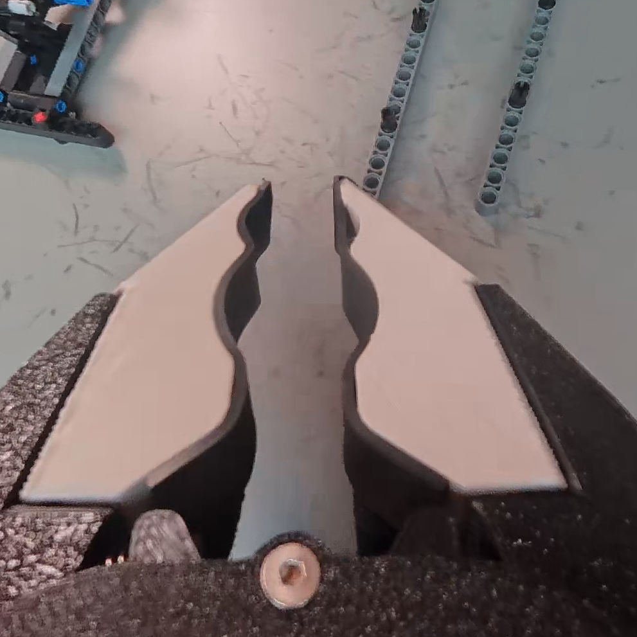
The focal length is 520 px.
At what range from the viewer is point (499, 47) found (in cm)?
19.2

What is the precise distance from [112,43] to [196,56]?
0.146ft

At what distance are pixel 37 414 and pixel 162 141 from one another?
0.519ft

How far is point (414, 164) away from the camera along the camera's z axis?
185mm

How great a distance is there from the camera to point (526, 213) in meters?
0.174

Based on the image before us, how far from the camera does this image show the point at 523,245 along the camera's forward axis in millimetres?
171

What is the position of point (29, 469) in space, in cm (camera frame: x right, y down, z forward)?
(-3.6, 1.8, 6.9)

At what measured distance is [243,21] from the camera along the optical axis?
0.706 ft

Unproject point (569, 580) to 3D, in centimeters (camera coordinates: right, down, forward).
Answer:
(2.7, 2.7, 6.0)

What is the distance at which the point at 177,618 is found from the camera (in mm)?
54

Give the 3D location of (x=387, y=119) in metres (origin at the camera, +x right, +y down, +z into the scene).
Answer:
(0.025, -0.075, 0.181)

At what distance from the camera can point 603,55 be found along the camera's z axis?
183mm

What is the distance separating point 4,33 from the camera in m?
0.202

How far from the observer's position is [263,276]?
0.599ft
